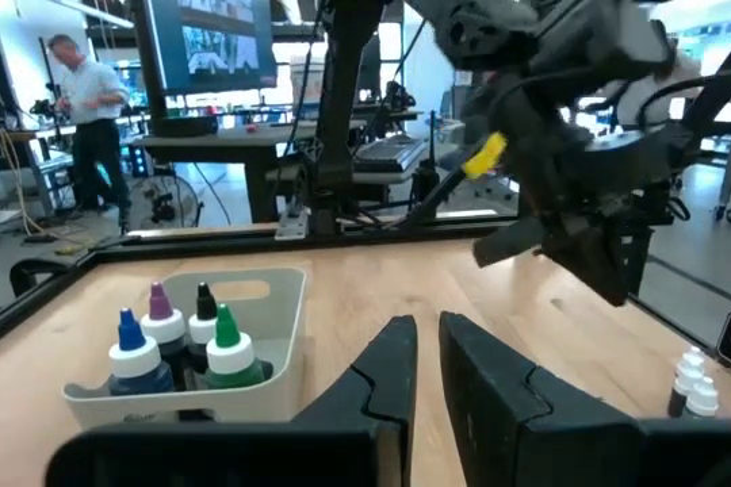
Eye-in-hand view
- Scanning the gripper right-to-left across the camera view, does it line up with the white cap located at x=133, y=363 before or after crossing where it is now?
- after
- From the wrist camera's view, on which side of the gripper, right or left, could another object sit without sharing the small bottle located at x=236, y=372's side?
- right
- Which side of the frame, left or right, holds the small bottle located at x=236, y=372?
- left
